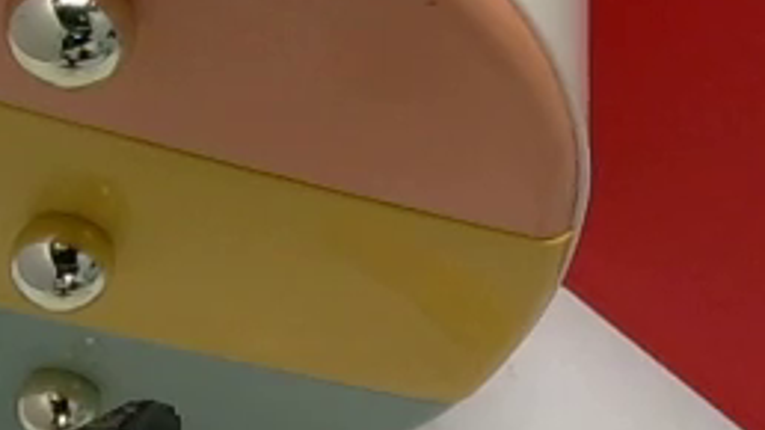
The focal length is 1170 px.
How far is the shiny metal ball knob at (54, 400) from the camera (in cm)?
30.7
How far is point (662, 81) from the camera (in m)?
0.412
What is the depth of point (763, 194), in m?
0.418
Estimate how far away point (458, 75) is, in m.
0.229
